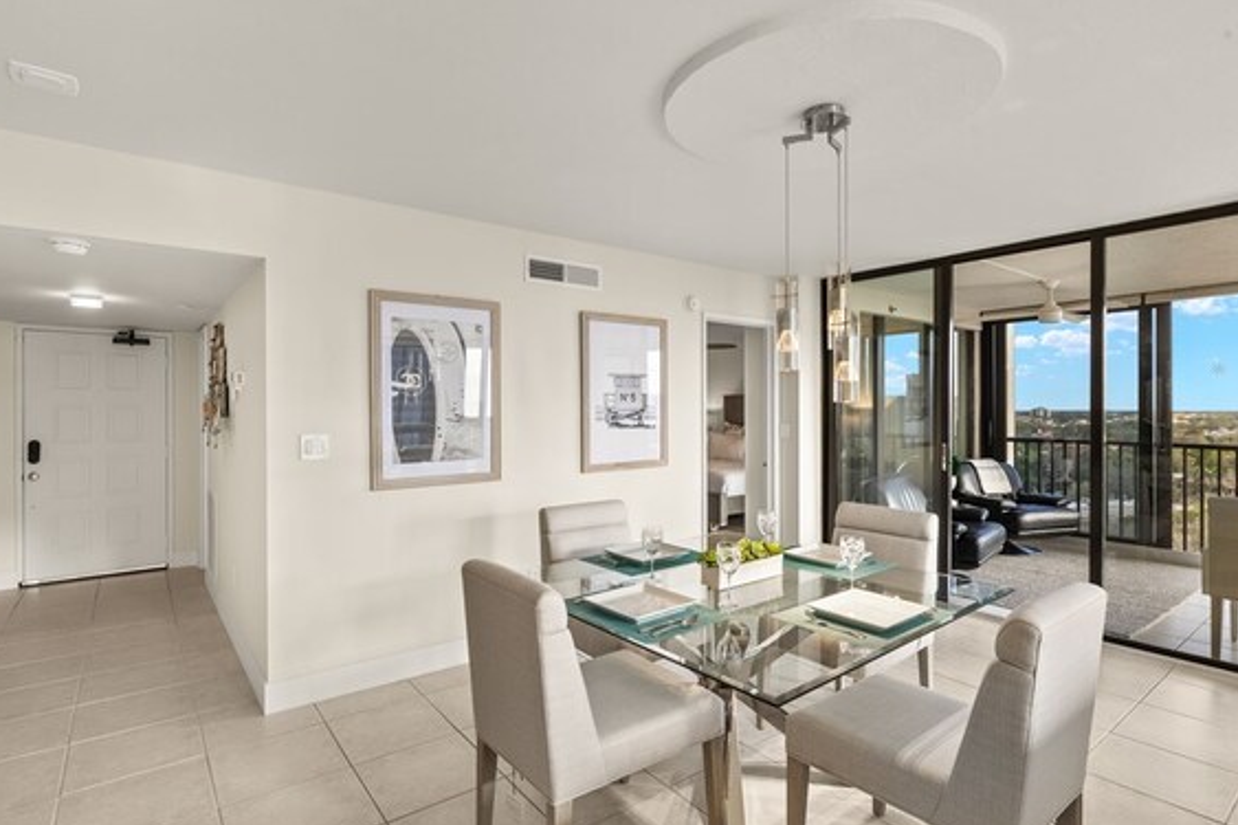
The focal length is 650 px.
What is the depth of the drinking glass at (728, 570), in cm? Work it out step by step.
Endpoints: (722, 543), (727, 590)
Physical size ≈ 17.5 cm
Size in the image = √((727 - 722)² + (590 - 543)²) = 47 px
Distance from the camera = focal length × physical size / size in the image = 650 × 17.5 / 47 = 242.0 cm
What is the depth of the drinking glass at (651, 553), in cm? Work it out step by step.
Endpoints: (653, 526), (651, 573)
Physical size ≈ 20.4 cm
Size in the image = √((653 - 651)² + (573 - 526)²) = 47 px
Distance from the camera = focal length × physical size / size in the image = 650 × 20.4 / 47 = 282.1 cm
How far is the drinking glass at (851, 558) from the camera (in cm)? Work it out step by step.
Endpoints: (847, 534), (851, 581)
Physical size ≈ 18.7 cm
Size in the image = √((851 - 847)² + (581 - 534)²) = 47 px
Distance from the camera = focal length × physical size / size in the image = 650 × 18.7 / 47 = 258.6 cm
